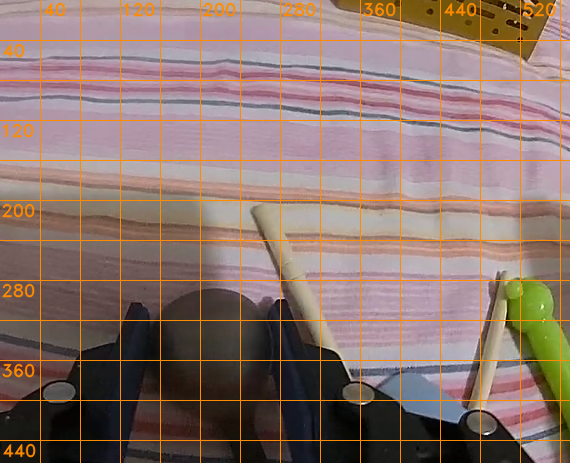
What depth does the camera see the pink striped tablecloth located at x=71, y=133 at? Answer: Around 150 millimeters
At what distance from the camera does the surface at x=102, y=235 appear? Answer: Around 130 millimeters
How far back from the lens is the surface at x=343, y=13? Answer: Around 228 millimeters
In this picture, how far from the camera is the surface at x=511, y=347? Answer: Around 133 millimeters
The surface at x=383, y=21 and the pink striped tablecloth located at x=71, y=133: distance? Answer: Around 190 millimeters
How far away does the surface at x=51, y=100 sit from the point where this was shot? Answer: Around 157 millimeters
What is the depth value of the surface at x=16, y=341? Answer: Around 106 millimeters
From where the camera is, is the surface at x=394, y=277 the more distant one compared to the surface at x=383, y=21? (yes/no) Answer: No
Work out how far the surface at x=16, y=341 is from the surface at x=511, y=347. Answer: Around 165 millimeters
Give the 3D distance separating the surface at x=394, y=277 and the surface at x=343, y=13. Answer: Around 169 millimeters
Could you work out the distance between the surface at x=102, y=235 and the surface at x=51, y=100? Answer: Around 76 millimeters
